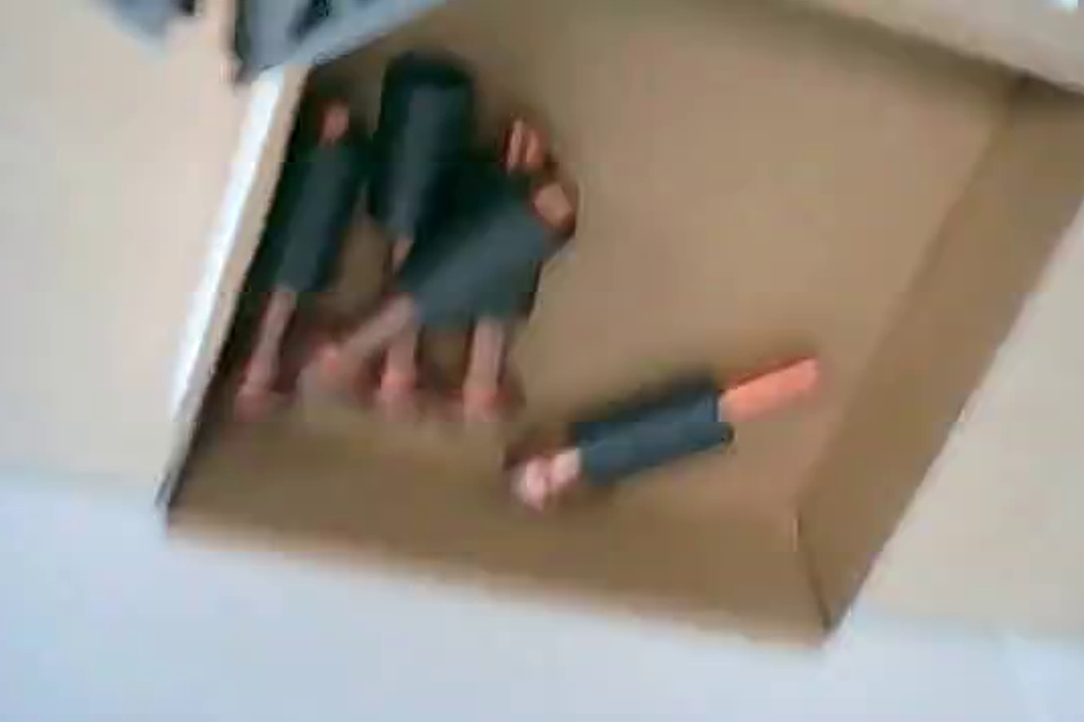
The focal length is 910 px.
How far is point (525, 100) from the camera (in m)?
0.276
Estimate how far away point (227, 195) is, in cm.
29.2
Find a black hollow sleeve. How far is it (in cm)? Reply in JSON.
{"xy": [667, 426], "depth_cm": 31.9}
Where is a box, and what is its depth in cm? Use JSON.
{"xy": [758, 226], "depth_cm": 30.7}
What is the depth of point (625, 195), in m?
0.297
